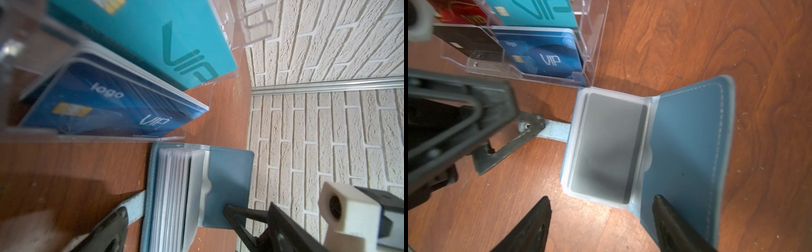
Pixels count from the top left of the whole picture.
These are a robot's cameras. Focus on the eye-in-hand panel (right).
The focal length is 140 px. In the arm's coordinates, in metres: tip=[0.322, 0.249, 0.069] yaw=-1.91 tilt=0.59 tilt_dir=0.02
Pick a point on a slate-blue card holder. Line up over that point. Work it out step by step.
Slate-blue card holder: at (688, 141)
Spot straight below the gripper: (608, 187)
Gap right in the picture ~ 0.053 m
Gap up in the picture ~ 0.039 m
Picture right, in the arm's axes = (cos(yaw), sin(yaw)) = (cos(-1.91), sin(-1.91)) = (-0.333, -0.943)
Picture up, in the arm's axes = (-sin(yaw), cos(yaw)) = (0.943, -0.333)
Move = gap right * picture right + gap up * picture up = 0.053 * (-0.333, -0.943) + 0.039 * (0.943, -0.333) = (0.019, -0.063) m
Target = tip + move = (0.322, 0.249) + (0.019, -0.063) = (0.341, 0.186) m
Length of the move = sqrt(0.019**2 + (-0.063)**2) = 0.066 m
Lined up before the move (within 0.02 m)? 0.066 >= 0.02, so no
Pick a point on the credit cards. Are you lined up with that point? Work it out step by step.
Credit cards: at (541, 54)
Spot straight below the gripper: (608, 187)
Gap right in the picture ~ -0.067 m
Gap up in the picture ~ 0.120 m
Picture right, in the arm's axes = (cos(yaw), sin(yaw)) = (cos(-1.91), sin(-1.91)) = (-0.333, -0.943)
Picture up, in the arm's axes = (-sin(yaw), cos(yaw)) = (0.943, -0.333)
Move = gap right * picture right + gap up * picture up = -0.067 * (-0.333, -0.943) + 0.120 * (0.943, -0.333) = (0.135, 0.023) m
Target = tip + move = (0.322, 0.249) + (0.135, 0.023) = (0.457, 0.272) m
Length of the move = sqrt(0.135**2 + 0.023**2) = 0.137 m
Lined up (within 0.02 m)? 0.137 >= 0.02, so no
